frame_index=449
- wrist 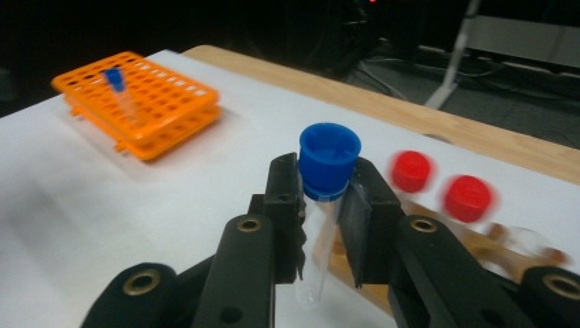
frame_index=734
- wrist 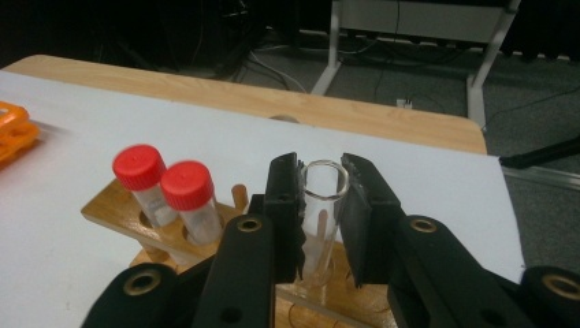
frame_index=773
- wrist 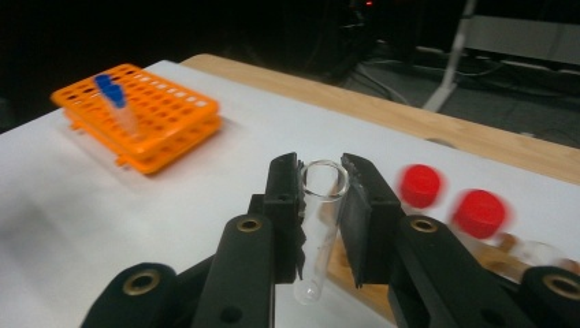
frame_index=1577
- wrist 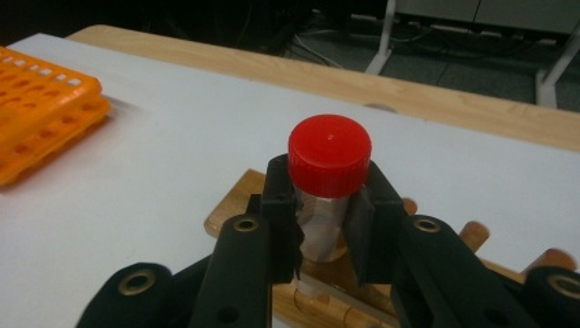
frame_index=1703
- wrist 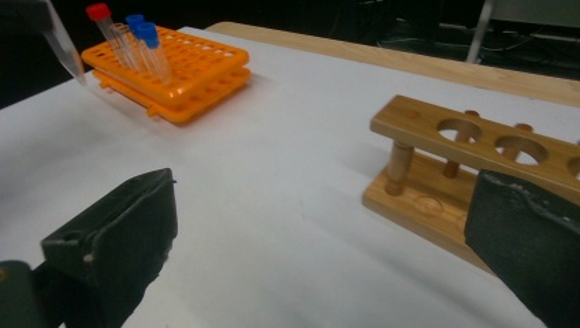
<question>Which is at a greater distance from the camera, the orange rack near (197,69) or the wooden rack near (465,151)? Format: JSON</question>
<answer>{"answer": "orange rack"}</answer>
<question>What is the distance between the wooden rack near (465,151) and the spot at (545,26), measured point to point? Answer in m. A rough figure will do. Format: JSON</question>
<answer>{"answer_m": 2.08}</answer>
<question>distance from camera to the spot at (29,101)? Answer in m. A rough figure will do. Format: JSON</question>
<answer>{"answer_m": 0.44}</answer>
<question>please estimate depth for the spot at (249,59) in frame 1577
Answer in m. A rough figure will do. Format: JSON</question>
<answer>{"answer_m": 0.44}</answer>
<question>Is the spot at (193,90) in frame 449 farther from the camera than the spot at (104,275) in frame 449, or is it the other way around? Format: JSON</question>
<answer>{"answer": "spot at (193,90) in frame 449"}</answer>
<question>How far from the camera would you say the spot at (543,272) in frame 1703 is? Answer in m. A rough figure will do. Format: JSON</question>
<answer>{"answer_m": 0.06}</answer>
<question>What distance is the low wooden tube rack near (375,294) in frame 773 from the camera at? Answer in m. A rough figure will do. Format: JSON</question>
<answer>{"answer_m": 0.22}</answer>
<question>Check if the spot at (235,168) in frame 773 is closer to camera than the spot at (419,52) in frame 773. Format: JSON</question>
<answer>{"answer": true}</answer>
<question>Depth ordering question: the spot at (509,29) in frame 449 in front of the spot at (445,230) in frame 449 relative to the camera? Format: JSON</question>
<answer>{"answer": false}</answer>
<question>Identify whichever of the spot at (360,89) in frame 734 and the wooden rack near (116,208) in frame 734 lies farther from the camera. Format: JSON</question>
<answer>{"answer": "spot at (360,89) in frame 734"}</answer>
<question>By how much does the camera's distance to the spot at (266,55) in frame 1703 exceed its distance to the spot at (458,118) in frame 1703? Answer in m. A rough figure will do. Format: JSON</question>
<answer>{"answer_m": 0.30}</answer>
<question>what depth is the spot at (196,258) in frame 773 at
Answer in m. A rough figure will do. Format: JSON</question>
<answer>{"answer_m": 0.27}</answer>
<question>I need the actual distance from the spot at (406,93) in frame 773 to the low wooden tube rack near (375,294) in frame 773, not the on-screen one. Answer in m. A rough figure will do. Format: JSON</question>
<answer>{"answer_m": 1.60}</answer>
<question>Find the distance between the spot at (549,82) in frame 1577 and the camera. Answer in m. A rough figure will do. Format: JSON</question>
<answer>{"answer_m": 1.30}</answer>
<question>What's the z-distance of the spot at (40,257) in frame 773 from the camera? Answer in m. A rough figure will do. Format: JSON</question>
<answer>{"answer_m": 0.28}</answer>
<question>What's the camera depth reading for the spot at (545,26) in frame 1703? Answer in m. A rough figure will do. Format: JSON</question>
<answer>{"answer_m": 1.60}</answer>
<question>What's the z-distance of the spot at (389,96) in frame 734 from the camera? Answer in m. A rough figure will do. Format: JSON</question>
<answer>{"answer_m": 1.52}</answer>
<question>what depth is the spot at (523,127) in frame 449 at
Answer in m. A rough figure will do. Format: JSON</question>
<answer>{"answer_m": 1.35}</answer>
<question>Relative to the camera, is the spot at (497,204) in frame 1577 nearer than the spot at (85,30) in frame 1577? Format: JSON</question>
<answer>{"answer": true}</answer>
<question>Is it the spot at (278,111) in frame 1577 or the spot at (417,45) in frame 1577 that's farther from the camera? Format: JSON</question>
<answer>{"answer": "spot at (417,45) in frame 1577"}</answer>
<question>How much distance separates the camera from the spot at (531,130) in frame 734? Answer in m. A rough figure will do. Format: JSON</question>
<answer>{"answer_m": 1.30}</answer>
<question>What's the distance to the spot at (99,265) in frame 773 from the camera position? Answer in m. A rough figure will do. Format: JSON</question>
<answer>{"answer_m": 0.27}</answer>
